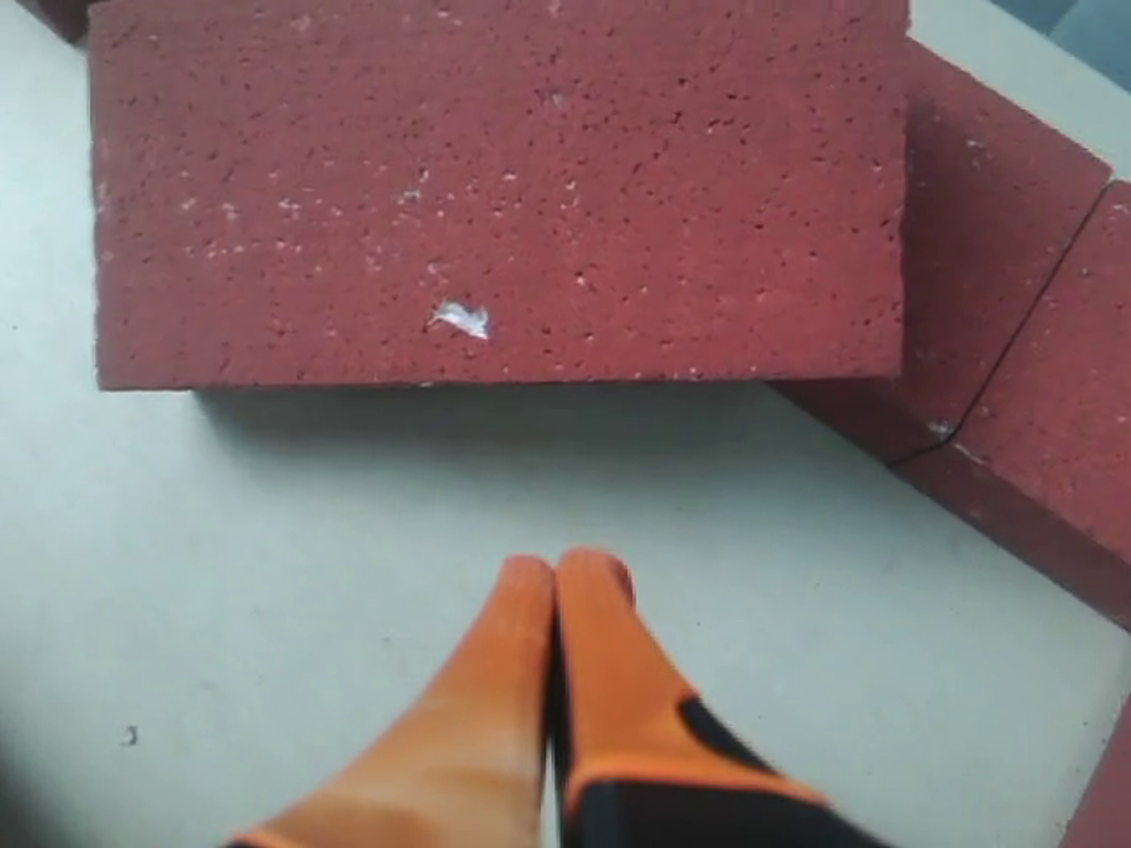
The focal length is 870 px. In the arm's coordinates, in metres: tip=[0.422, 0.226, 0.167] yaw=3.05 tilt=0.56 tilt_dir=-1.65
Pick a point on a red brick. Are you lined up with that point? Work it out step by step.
Red brick: pixel (1034, 469)
Where the gripper would land: (553, 585)
Offset right in the picture ≈ 0.147 m
Offset up in the picture ≈ 0.039 m
Picture right, in the arm's axes = (cos(yaw), sin(yaw)) = (cos(3.05), sin(3.05)) = (-0.996, 0.091)
Picture up, in the arm's axes = (-sin(yaw), cos(yaw)) = (-0.091, -0.996)
Move = offset right × picture right + offset up × picture up = 0.147 × (-0.996, 0.091) + 0.039 × (-0.091, -0.996) = (-0.150, -0.025) m
Target = tip + move = (0.422, 0.226) + (-0.150, -0.025) = (0.272, 0.201) m
Length of the move = √((-0.150)² + (-0.025)²) = 0.152 m
Lined up (within 0.02 m)? 0.152 ≥ 0.02, so no
